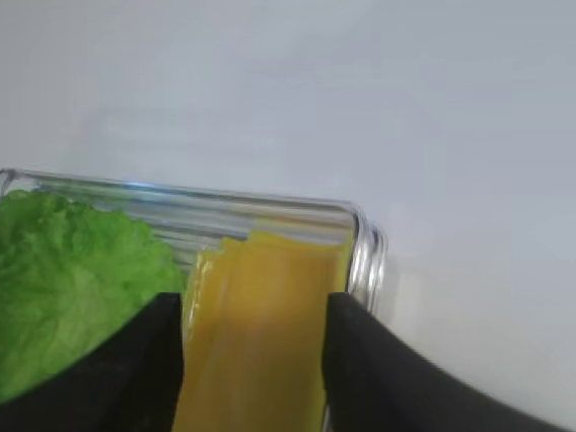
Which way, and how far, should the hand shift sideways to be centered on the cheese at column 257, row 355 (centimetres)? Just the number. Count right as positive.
0.2

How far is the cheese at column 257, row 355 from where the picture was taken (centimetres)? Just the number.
19.5

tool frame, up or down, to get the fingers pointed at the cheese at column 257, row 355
down

